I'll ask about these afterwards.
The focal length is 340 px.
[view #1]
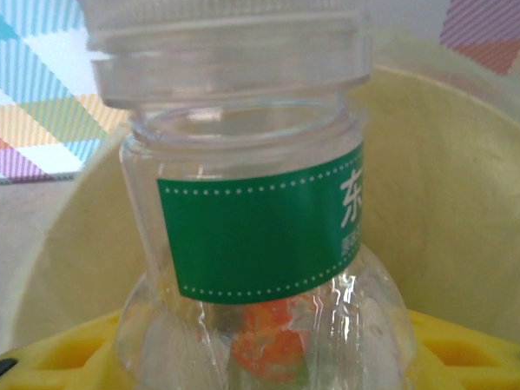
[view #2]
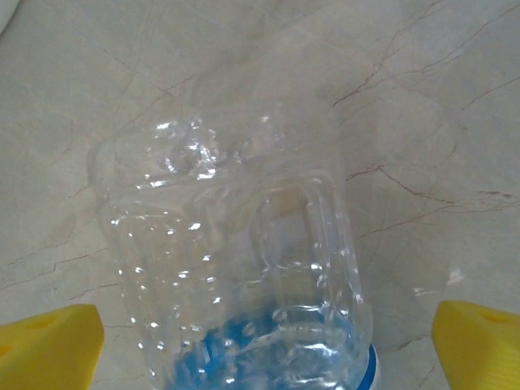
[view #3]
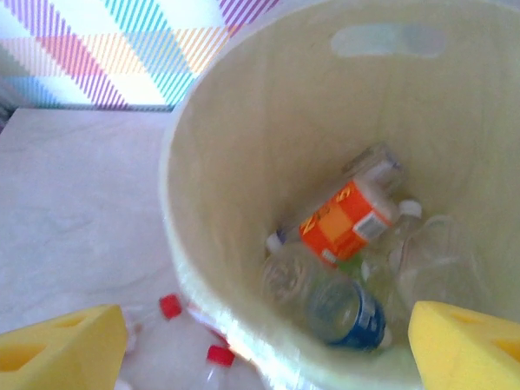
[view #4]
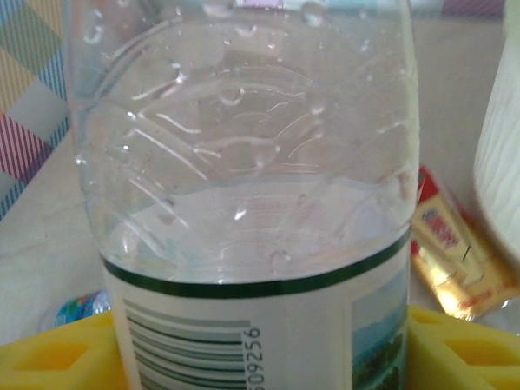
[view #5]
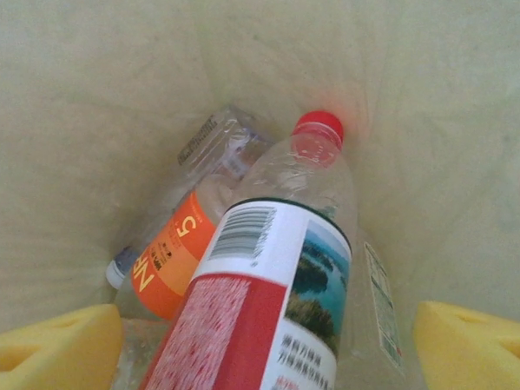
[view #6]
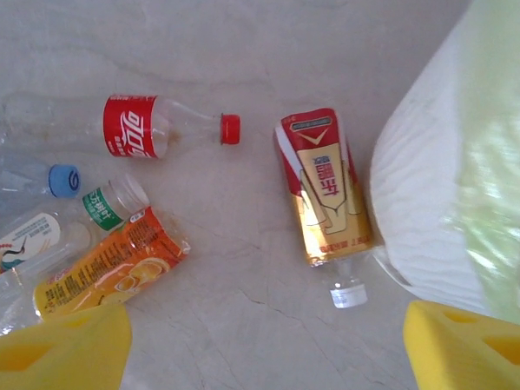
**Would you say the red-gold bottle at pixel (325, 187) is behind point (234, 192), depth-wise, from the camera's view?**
No.

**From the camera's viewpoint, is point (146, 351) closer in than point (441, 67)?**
No.

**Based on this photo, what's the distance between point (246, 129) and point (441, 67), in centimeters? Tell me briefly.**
I get 24.3 cm.

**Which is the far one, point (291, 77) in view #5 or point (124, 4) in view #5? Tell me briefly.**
point (291, 77) in view #5

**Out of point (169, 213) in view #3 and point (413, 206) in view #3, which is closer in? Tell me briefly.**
That would be point (169, 213) in view #3.

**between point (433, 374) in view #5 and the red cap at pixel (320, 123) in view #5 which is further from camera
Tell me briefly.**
It's the red cap at pixel (320, 123) in view #5.

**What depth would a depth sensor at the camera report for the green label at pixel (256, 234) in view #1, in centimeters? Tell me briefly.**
Its depth is about 5.1 cm.

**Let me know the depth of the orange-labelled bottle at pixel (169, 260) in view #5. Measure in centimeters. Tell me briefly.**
Roughly 20.4 cm.

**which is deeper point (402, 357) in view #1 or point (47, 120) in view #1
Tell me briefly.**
Point (47, 120) in view #1, by depth.

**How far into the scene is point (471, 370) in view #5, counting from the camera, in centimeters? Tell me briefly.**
Point (471, 370) in view #5 sits about 6.9 cm away.

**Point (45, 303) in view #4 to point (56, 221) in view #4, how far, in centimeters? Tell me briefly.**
13.2 cm

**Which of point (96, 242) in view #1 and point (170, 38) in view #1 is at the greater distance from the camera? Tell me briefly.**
Point (96, 242) in view #1 is more distant.

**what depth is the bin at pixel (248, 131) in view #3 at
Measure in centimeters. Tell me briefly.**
The depth is 29.5 cm.

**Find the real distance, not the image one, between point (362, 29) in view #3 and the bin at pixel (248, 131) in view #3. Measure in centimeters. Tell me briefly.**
About 12.4 cm apart.

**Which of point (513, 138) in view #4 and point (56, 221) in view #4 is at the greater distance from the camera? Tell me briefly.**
I think point (56, 221) in view #4.

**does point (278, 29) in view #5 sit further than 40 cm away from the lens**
No.

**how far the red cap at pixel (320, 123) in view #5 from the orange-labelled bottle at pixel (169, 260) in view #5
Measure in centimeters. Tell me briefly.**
Looks like 12.2 cm.

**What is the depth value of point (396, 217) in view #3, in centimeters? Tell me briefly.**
The depth is 32.0 cm.

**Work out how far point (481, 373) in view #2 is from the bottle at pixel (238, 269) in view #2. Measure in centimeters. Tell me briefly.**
Estimated: 7.8 cm.

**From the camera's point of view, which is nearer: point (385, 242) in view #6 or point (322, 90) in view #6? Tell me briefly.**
Point (385, 242) in view #6 is the nearer one.

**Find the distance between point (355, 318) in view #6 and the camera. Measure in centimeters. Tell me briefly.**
I'd say 34.0 cm.

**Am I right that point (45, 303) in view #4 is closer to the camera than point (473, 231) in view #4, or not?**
No.

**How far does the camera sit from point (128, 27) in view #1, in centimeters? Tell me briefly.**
It's about 6.4 cm away.

